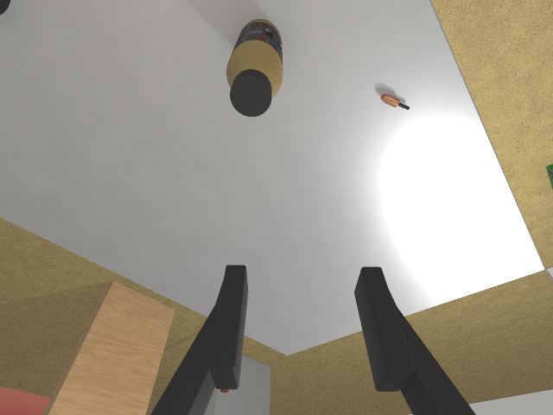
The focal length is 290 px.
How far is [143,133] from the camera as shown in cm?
39.2

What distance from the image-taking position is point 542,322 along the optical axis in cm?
210.7

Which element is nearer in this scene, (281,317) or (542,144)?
(281,317)

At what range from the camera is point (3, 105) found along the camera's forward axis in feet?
1.20

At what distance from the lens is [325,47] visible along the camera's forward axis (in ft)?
1.05

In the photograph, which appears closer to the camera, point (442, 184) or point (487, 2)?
point (442, 184)

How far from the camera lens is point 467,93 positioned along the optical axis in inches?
13.90

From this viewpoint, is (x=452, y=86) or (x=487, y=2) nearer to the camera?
(x=452, y=86)

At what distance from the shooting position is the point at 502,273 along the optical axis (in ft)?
1.96

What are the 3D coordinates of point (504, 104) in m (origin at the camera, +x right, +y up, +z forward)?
(0.807, 0.366, 1.038)

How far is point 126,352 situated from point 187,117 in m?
1.73

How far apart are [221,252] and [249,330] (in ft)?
1.07

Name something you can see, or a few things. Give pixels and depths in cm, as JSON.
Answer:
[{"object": "bottle", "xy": [255, 67], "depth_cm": 21.5}, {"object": "plug", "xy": [393, 101], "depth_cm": 34.9}]

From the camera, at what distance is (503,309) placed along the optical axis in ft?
6.53

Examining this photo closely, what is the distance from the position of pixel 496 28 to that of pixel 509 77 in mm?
180

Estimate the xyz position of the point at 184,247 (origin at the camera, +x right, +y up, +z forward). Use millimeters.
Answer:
(-173, -75, 550)

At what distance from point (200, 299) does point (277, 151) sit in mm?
430

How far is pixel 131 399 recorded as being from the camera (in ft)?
5.08
